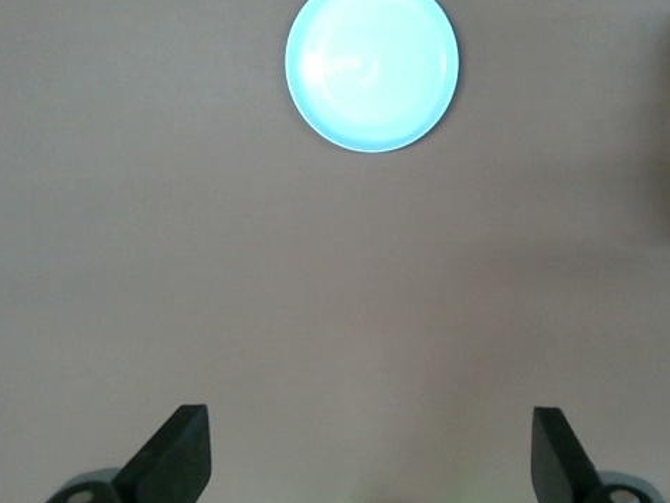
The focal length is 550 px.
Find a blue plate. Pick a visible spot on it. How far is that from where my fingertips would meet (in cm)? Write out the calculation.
Where the fingertips would meet: at (370, 437), depth ≈ 16.4 cm
Blue plate: at (370, 57), depth ≈ 59.4 cm
Forward = object depth - fingertip depth = 59.4 - 16.4 = 43.0 cm
Right of the fingertips ≈ -2.8 cm
Down from the fingertips ≈ -24.9 cm
Distance = sqrt(forward^2 + right^2 + down^2) = sqrt(43.0^2 + (-2.8)^2 + (-24.9)^2) = 49.8 cm
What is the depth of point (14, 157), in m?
0.642
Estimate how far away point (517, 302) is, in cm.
65.6
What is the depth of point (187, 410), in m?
0.152
